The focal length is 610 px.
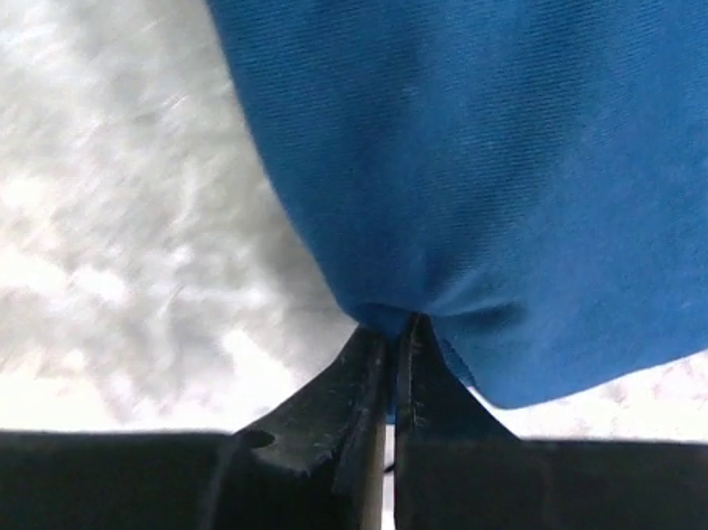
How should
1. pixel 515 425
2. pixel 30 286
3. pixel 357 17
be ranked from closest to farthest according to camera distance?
pixel 357 17, pixel 30 286, pixel 515 425

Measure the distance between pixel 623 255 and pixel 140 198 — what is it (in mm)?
107

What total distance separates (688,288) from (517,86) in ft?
0.241

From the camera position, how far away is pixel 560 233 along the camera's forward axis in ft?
0.411

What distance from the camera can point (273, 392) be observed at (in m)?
0.162

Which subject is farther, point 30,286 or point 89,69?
point 30,286

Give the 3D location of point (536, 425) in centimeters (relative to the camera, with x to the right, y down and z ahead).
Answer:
(5.5, 4.8, 18.0)

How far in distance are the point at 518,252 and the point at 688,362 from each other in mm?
90

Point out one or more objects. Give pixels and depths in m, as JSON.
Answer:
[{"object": "navy cloth", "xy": [562, 83], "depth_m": 0.108}]

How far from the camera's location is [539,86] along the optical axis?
109mm

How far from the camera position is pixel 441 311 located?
13.5 centimetres

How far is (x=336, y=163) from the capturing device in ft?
0.397

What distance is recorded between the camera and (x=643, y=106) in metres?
0.114

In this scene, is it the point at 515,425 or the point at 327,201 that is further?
the point at 515,425

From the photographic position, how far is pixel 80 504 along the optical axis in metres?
0.034

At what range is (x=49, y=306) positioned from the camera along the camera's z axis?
0.469 feet

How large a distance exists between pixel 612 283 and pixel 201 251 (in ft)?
0.311

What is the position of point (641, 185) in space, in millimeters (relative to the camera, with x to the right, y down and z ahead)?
(61, -17, 124)
